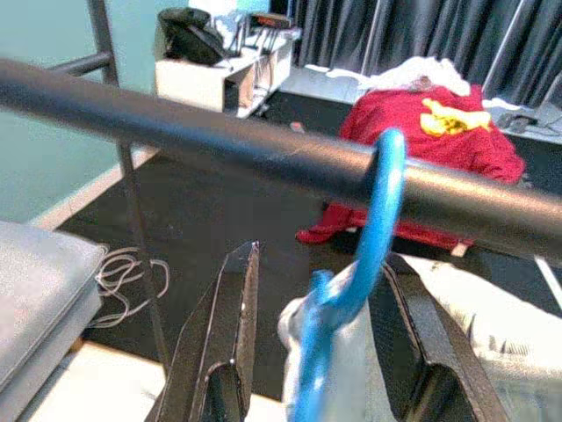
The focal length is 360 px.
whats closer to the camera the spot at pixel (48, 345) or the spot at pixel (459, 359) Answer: The spot at pixel (459, 359)
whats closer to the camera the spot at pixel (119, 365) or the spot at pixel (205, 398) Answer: The spot at pixel (205, 398)
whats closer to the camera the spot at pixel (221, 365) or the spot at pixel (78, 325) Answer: The spot at pixel (221, 365)
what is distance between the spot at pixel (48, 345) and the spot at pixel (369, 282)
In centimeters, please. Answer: About 90.2cm
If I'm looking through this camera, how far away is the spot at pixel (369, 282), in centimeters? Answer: About 7.0cm
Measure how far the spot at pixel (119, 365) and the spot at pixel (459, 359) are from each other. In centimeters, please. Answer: About 109.7cm
